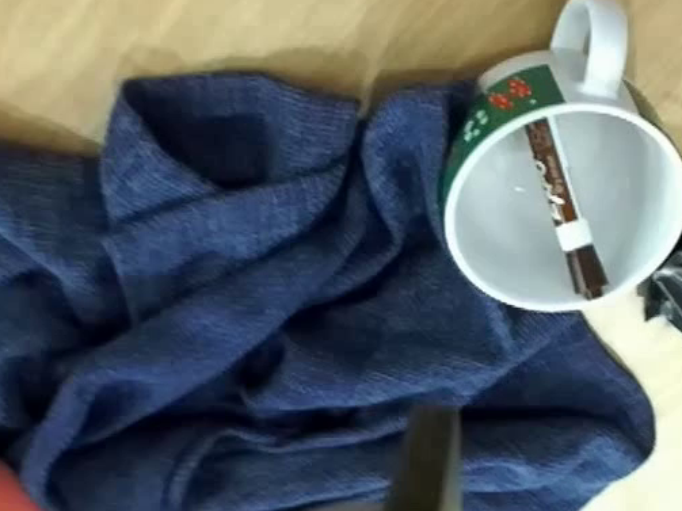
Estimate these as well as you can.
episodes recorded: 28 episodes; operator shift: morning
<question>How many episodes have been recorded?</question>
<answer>28 episodes</answer>
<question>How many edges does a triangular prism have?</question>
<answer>Nine edges</answer>
<question>is the spot at pixel (658, 407) behind the slim brown-and-white marker at pixel (564, 205) depth-wise
Write 1 for yes and 0 for no.</question>
<answer>1</answer>
<question>Between the spot at pixel (606, 353) and the round white ceramic mug at pixel (642, 186), what's closest to the camera? Use a full sentence.</question>
<answer>In the comparison between the spot at pixel (606, 353) and the round white ceramic mug at pixel (642, 186), the closer to the camera is the round white ceramic mug at pixel (642, 186).</answer>
<question>What's the range from the camera to the spot at pixel (479, 305)? Measure in centimeters. Use a full sentence.</question>
<answer>The spot at pixel (479, 305) sits 55.0 centimeters from the camera.</answer>
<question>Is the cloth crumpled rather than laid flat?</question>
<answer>Yes, it's crumpled.</answer>
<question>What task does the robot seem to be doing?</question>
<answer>It seems to be handling a marker and a mug near a crumpled cloth, perhaps having just put the marker in the mug.</answer>
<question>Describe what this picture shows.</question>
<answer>A crumpled dark blue cloth lies on a light wooden surface beside a white mug with a green patterned panel and a brown-and-white marker inside it.</answer>
